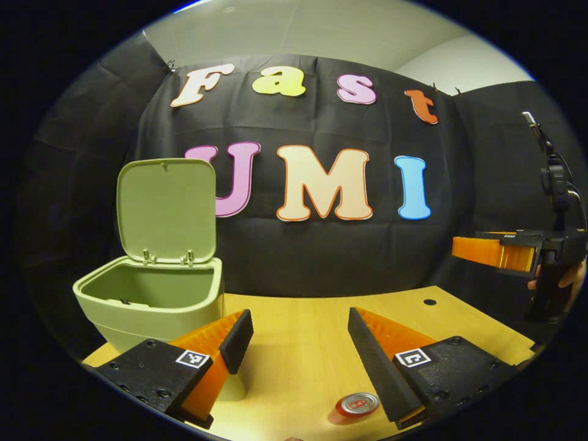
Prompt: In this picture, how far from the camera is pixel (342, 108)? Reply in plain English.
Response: Pixel (342, 108) sits 66.1 cm from the camera.

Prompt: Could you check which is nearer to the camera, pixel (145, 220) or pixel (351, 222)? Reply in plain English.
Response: Of pixel (351, 222) and pixel (145, 220), the one nearer the lens is pixel (145, 220).

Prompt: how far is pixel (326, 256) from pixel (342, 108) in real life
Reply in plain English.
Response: The actual distance between pixel (342, 108) and pixel (326, 256) is close to 67.3 cm.

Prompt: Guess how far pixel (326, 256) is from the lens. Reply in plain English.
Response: In camera coordinates, pixel (326, 256) has a depth of 69.6 cm.

